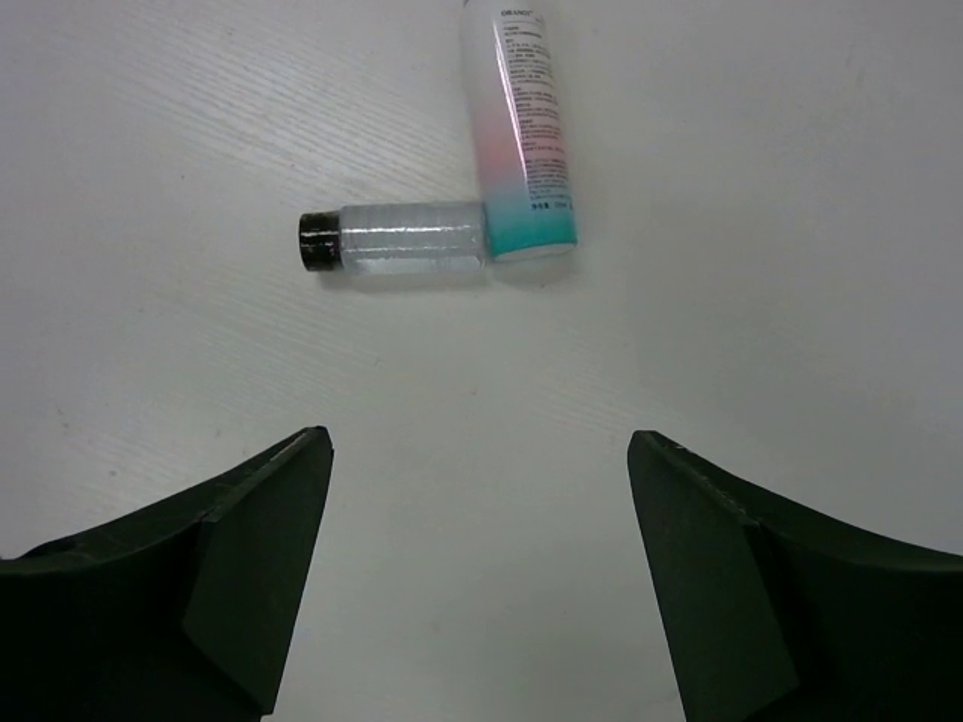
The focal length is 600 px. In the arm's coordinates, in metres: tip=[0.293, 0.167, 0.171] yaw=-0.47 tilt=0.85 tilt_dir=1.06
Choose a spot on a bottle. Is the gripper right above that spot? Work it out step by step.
Bottle: pixel (506, 59)
Going straight down, the gripper lands at: (466, 395)
Gap right in the picture: about 0.019 m
Gap up in the picture: about 0.159 m
Picture right, in the arm's axes = (cos(yaw), sin(yaw)) = (cos(-0.47), sin(-0.47)) = (0.892, -0.453)
Picture up, in the arm's axes = (-sin(yaw), cos(yaw)) = (0.453, 0.892)
Move = gap right * picture right + gap up * picture up = 0.019 * (0.892, -0.453) + 0.159 * (0.453, 0.892) = (0.089, 0.133) m
Target = tip + move = (0.293, 0.167) + (0.089, 0.133) = (0.382, 0.300) m
Length of the move = sqrt(0.089^2 + 0.133^2) = 0.160 m
Lined up (within 0.02 m)? 0.160 >= 0.02, so no
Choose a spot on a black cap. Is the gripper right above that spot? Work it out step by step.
Black cap: pixel (319, 233)
Going straight down, the gripper lands at: (466, 395)
Gap right in the picture: about -0.070 m
Gap up in the picture: about 0.080 m
Picture right, in the arm's axes = (cos(yaw), sin(yaw)) = (cos(-0.47), sin(-0.47)) = (0.892, -0.453)
Picture up, in the arm's axes = (-sin(yaw), cos(yaw)) = (0.453, 0.892)
Move = gap right * picture right + gap up * picture up = -0.070 * (0.892, -0.453) + 0.080 * (0.453, 0.892) = (-0.026, 0.103) m
Target = tip + move = (0.293, 0.167) + (-0.026, 0.103) = (0.267, 0.270) m
Length of the move = sqrt((-0.026)^2 + 0.103^2) = 0.106 m
Lined up (within 0.02 m)? 0.106 >= 0.02, so no
